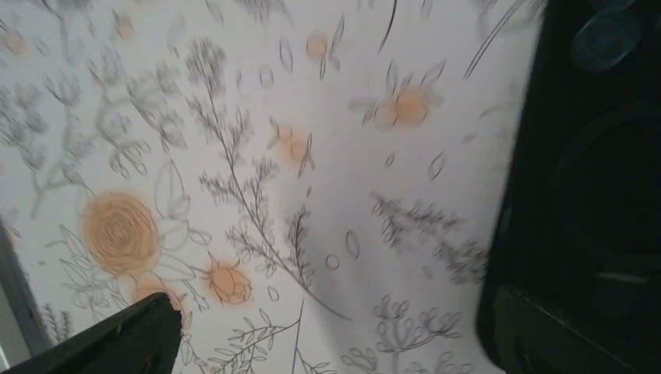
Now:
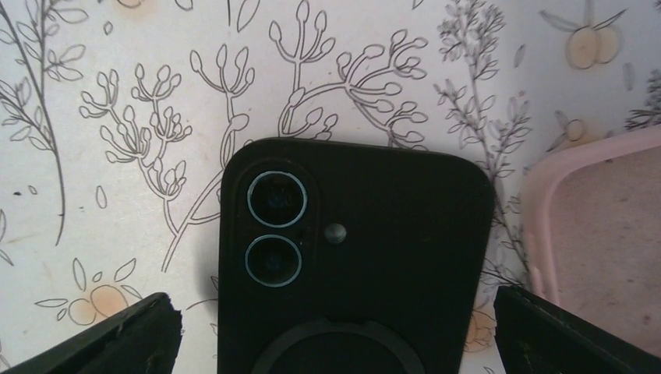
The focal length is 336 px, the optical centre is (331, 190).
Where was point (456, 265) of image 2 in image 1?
out of view
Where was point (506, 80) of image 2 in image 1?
out of view
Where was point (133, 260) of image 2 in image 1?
[442, 65]
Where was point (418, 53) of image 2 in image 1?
out of view
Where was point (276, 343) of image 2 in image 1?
[589, 128]
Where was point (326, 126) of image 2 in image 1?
out of view
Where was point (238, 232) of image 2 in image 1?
[572, 14]
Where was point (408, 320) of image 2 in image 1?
out of view
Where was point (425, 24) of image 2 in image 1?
out of view
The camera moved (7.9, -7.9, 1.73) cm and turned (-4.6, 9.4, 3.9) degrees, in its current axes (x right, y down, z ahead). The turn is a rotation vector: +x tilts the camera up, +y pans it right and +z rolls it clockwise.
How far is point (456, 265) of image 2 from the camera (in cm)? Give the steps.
Same point in image 1: out of view, so can't triangulate
Depth by eye ≈ 9.6 cm
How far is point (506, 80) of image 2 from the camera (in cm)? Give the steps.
Same point in image 1: out of view, so can't triangulate
Depth by eye ≈ 9.4 cm
